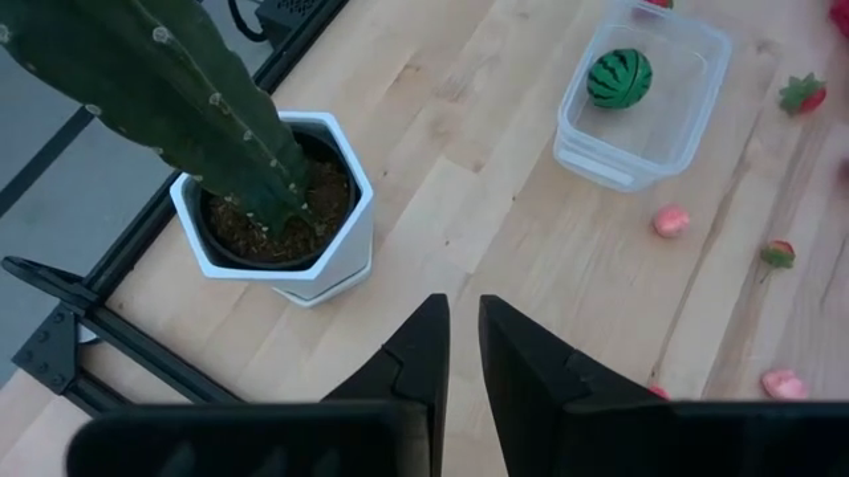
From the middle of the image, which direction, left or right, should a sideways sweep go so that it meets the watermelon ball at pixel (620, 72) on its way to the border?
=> right
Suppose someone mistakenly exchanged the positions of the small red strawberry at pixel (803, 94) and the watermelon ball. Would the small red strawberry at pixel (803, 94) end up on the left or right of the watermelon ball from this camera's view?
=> left
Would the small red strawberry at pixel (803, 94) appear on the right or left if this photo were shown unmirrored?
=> right
